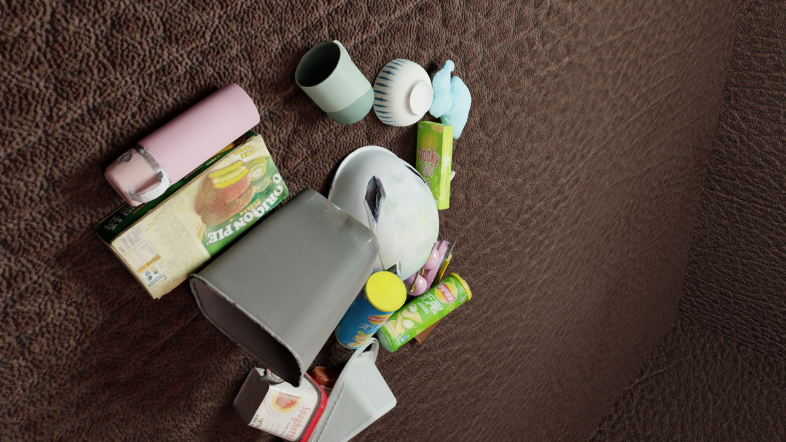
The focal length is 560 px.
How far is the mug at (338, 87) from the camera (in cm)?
85.8
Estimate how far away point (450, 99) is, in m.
1.058
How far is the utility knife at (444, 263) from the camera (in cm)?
121.7
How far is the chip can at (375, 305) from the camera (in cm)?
101.0
